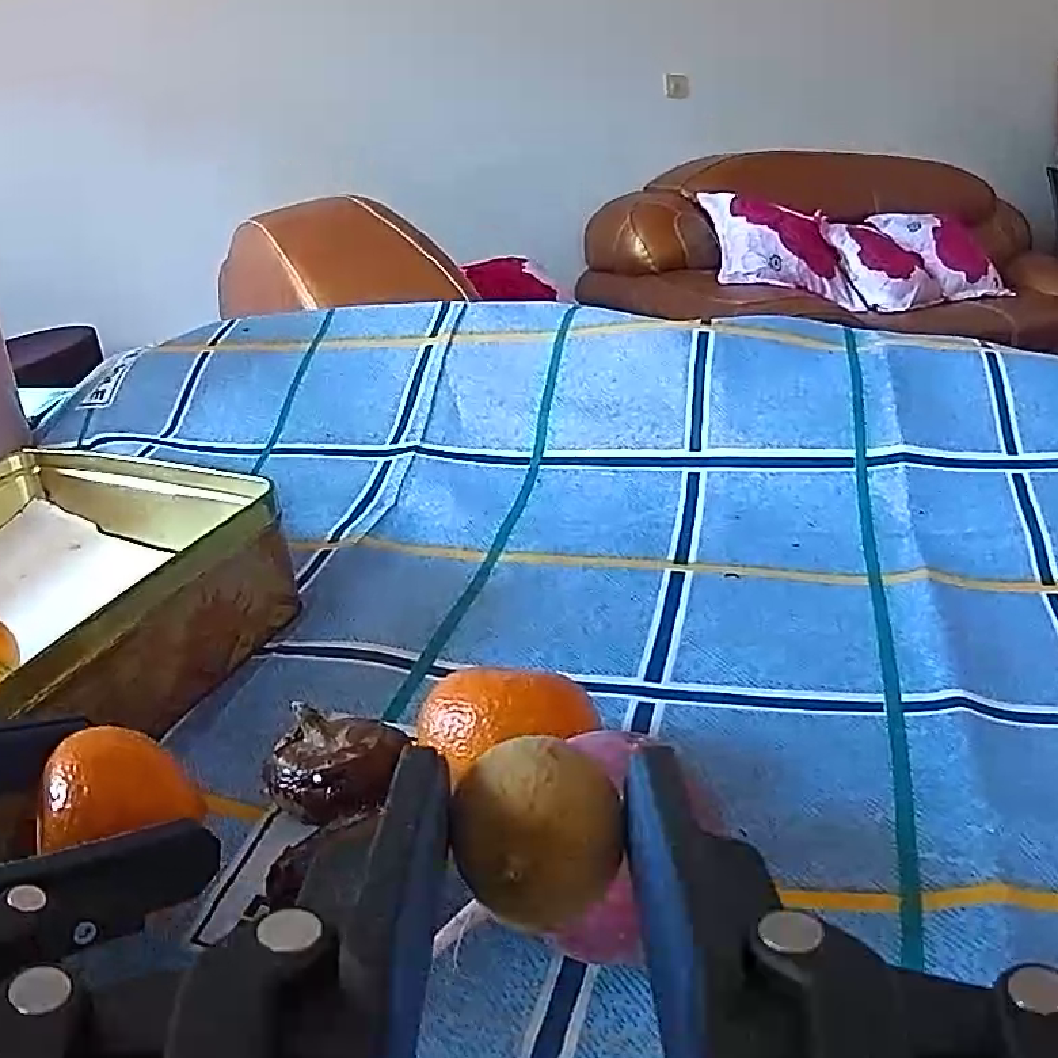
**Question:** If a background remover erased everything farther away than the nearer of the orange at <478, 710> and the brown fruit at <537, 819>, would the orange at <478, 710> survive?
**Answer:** no

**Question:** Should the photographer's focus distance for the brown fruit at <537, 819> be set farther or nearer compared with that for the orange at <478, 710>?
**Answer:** nearer

